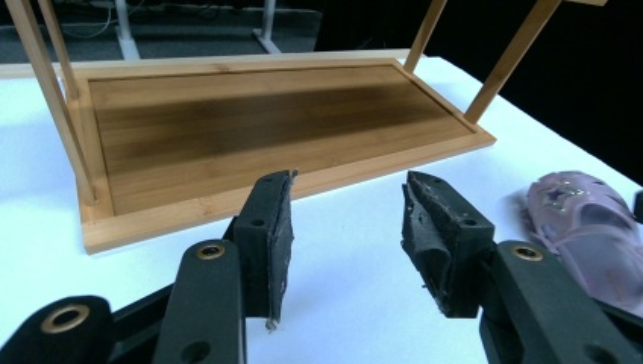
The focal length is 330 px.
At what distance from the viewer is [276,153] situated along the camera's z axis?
0.322 m

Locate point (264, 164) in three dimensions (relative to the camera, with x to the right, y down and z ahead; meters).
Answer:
(-0.053, -0.016, 0.307)

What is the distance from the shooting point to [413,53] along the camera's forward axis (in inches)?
20.41

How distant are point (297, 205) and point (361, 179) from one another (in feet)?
0.249

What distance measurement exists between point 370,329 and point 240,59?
39.4 cm

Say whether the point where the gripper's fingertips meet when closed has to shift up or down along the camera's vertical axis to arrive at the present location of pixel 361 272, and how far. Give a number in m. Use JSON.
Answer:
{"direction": "down", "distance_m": 0.062}

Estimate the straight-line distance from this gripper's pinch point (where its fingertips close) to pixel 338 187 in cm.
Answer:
20.2

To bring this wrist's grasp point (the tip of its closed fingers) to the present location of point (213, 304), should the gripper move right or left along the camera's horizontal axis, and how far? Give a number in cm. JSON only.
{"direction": "left", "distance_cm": 2.8}

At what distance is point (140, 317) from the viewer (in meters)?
0.063

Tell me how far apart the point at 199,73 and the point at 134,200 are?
19.8 centimetres

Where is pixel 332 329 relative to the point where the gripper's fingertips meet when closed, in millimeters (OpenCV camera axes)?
(-2, 91, 105)

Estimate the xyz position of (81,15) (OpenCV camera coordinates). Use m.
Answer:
(-1.268, -0.877, 1.721)

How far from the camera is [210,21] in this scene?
2115mm

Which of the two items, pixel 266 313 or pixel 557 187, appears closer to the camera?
pixel 266 313

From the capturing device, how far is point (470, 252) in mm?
77

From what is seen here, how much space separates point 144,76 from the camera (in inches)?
13.99

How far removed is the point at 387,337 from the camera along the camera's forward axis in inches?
8.80

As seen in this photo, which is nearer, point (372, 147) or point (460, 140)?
point (372, 147)

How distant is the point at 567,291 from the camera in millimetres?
58

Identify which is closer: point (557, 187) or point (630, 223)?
point (630, 223)

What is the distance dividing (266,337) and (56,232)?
0.518 ft

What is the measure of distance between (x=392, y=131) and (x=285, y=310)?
10.14 inches

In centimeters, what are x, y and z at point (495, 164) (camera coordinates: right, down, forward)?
(21.8, -2.2, 41.2)

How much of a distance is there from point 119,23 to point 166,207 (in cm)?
197.3

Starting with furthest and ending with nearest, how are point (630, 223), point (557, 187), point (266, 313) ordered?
point (557, 187) → point (630, 223) → point (266, 313)

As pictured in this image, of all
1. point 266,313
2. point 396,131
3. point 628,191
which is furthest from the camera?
point 628,191

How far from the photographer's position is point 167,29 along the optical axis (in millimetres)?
1905
